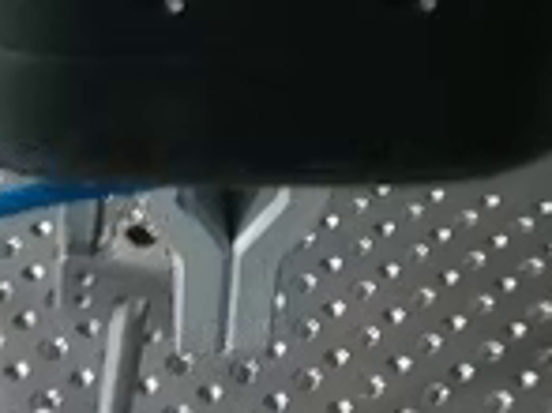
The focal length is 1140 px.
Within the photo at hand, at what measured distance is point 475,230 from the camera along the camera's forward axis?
0.423 meters

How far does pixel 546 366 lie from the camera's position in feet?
1.257

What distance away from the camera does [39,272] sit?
0.372 m

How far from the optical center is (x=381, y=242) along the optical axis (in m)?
0.411

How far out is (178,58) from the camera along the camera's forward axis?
3.23 inches

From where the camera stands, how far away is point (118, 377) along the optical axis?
0.254m

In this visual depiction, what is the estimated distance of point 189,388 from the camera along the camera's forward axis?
350 millimetres

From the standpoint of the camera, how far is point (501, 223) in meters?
0.428
